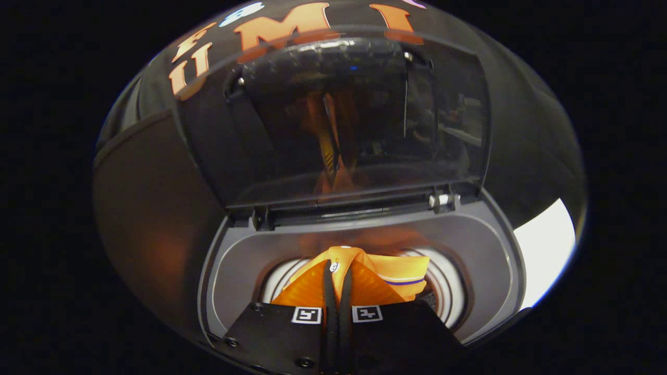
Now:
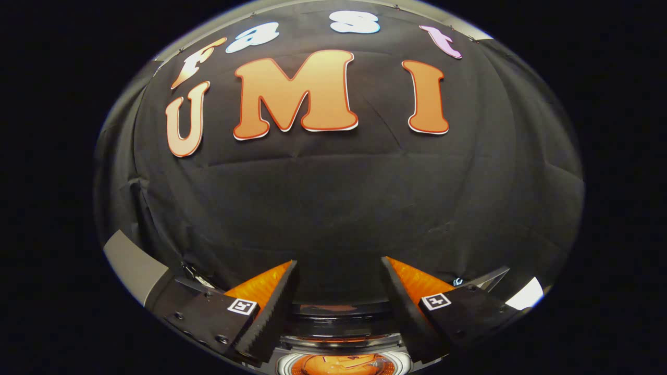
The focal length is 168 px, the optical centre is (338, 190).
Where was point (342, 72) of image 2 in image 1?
[321, 12]
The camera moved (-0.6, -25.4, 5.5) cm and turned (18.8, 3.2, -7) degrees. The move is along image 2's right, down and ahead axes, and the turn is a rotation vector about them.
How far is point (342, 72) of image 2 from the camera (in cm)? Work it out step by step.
In image 1: (321, 12)
Lens distortion: too large to triangulate
Depth: about 38.0 cm
